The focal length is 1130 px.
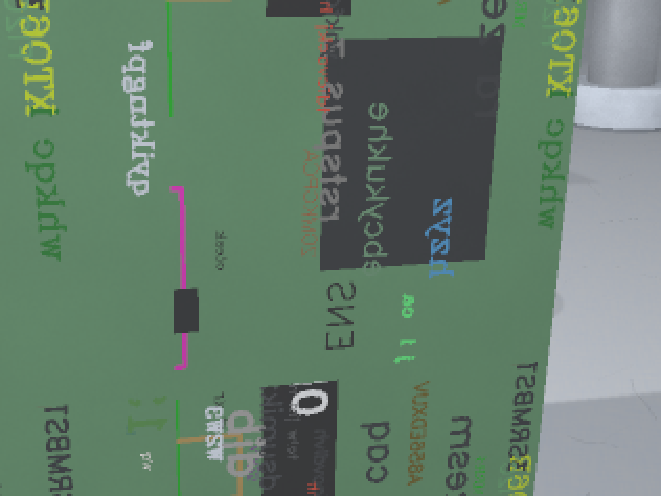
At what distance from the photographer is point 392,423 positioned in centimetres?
23.8

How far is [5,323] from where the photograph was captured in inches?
8.17

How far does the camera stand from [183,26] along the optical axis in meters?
0.203

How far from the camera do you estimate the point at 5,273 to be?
205 millimetres

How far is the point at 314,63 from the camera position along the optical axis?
212 millimetres
